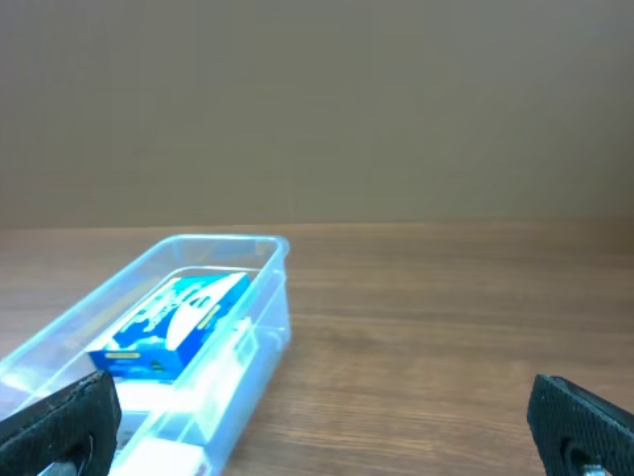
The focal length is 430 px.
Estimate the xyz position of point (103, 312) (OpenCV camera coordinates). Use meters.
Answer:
(-0.166, 0.058, 0.340)

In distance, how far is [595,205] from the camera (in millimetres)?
537

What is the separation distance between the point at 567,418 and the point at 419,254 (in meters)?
0.457

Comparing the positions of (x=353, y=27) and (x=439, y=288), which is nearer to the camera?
(x=439, y=288)

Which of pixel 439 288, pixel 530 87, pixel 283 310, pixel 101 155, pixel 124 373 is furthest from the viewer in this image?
pixel 101 155

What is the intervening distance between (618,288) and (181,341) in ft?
1.350

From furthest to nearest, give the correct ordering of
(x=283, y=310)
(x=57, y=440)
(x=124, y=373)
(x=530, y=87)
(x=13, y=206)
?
(x=13, y=206)
(x=530, y=87)
(x=283, y=310)
(x=124, y=373)
(x=57, y=440)

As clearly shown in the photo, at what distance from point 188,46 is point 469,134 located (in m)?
0.383

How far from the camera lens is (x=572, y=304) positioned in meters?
0.402

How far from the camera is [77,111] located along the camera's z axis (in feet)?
2.143

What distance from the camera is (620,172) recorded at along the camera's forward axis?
0.512 metres

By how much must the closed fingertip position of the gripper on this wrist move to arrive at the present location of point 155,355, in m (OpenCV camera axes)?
(-0.116, 0.047, 0.208)

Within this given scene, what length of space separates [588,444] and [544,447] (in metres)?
0.016

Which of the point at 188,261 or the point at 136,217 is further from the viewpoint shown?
the point at 136,217

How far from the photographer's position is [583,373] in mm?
323

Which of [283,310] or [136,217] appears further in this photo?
[136,217]

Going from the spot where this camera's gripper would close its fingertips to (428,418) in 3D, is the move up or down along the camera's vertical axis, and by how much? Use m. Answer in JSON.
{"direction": "down", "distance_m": 0.097}

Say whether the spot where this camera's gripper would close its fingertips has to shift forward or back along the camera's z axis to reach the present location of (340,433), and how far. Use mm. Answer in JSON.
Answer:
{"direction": "forward", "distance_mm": 213}

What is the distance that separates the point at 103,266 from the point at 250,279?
0.327 m

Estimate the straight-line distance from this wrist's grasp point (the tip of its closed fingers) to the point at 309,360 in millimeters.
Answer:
298

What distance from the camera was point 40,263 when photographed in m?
0.644

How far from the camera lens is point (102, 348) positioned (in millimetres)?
314

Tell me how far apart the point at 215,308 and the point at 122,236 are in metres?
0.444

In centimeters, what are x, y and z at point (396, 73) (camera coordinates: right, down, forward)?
(9.8, -20.2, 52.1)

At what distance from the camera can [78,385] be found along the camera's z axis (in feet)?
0.273

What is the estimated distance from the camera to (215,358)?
272mm

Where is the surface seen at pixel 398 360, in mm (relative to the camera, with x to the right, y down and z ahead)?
(70, 105, 368)
